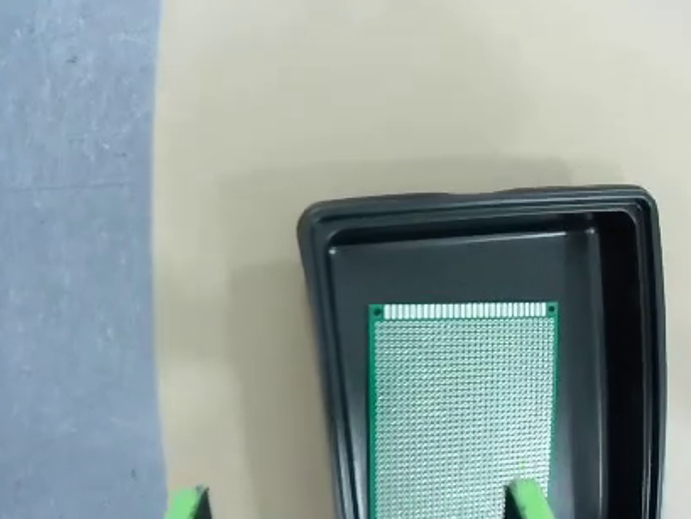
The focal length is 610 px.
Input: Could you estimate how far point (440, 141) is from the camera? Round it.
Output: 23 cm
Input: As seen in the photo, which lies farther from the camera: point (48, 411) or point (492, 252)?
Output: Point (48, 411)
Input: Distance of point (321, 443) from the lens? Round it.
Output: 23 cm
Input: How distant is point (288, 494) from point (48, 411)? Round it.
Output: 98 cm
